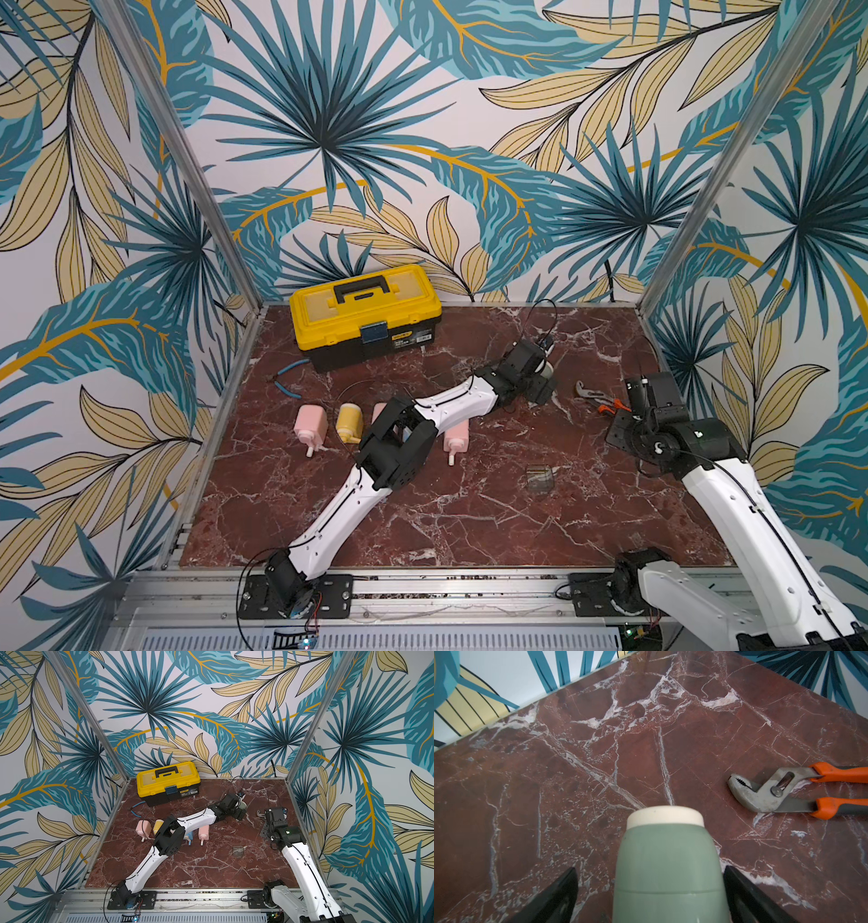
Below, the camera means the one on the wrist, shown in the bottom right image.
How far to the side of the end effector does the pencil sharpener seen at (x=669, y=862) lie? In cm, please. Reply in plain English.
The lateral move that lines the hand up with the pencil sharpener seen at (x=669, y=862) is 0.8 centimetres right.
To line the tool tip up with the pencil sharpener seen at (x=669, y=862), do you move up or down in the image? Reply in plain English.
As shown by the wrist cam, the gripper reaches the pencil sharpener seen at (x=669, y=862) in aim by moving up.
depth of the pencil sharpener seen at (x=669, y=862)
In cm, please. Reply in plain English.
Along the camera's viewing axis, the pencil sharpener seen at (x=669, y=862) is 6.8 centimetres out.
